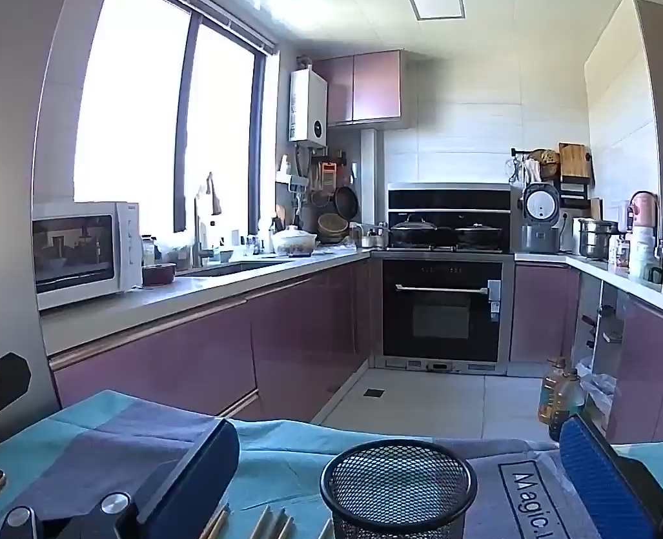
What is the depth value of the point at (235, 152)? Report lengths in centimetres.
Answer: about 246.4 cm
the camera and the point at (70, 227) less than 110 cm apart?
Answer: yep
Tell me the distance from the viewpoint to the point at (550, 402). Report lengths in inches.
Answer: about 64.0 in
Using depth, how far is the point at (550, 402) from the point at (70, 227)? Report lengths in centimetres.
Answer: about 203.1 cm
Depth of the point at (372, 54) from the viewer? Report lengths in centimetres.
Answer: about 276.9 cm
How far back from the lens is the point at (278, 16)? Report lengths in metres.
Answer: about 2.182 m
